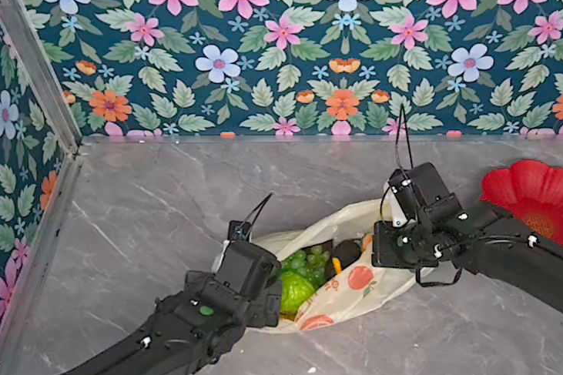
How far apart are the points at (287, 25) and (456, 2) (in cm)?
31.1
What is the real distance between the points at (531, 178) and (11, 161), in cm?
100.4
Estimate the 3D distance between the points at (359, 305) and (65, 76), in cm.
75.5
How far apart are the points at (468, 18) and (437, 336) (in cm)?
58.1
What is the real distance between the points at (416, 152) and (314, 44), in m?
0.326
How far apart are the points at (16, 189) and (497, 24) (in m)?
0.960
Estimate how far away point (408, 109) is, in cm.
121.4
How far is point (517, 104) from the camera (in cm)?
120.5
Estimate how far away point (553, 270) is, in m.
0.564
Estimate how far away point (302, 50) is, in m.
1.104
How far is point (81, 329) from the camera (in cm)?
95.7
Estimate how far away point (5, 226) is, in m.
1.033
